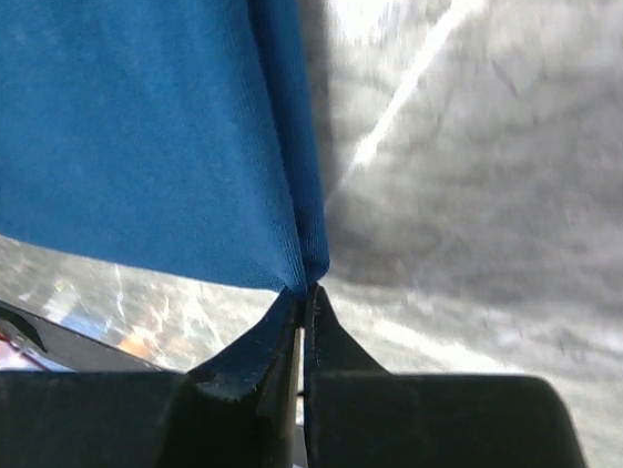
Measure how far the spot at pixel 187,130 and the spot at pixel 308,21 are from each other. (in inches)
I get 1.7 in.
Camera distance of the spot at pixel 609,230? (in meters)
0.097 m from the camera.
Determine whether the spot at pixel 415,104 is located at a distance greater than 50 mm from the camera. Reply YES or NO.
YES
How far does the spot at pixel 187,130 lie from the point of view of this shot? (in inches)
Looks like 4.5 in.
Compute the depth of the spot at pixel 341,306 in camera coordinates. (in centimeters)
Close to 16.8 cm.
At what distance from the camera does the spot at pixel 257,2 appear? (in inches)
It's about 3.3 in away.
